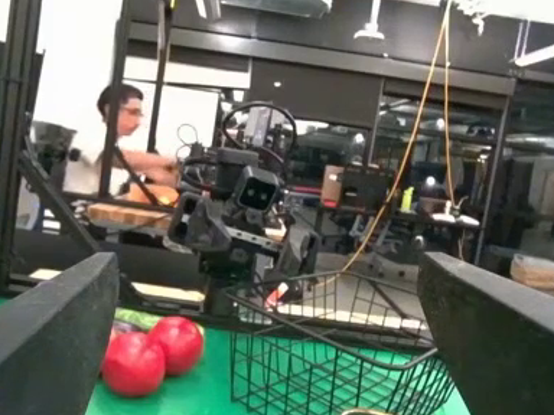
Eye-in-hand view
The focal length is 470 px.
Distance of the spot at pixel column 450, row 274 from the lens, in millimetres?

Approx. 97 millimetres

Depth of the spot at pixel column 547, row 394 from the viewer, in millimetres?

Approx. 74 millimetres

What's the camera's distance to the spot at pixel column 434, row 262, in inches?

Approx. 4.1 inches

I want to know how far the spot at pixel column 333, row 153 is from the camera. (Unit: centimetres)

Approx. 404.7 centimetres

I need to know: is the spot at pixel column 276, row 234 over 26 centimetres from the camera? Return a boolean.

True

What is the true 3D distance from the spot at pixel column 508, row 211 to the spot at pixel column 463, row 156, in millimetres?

Approx. 642 millimetres

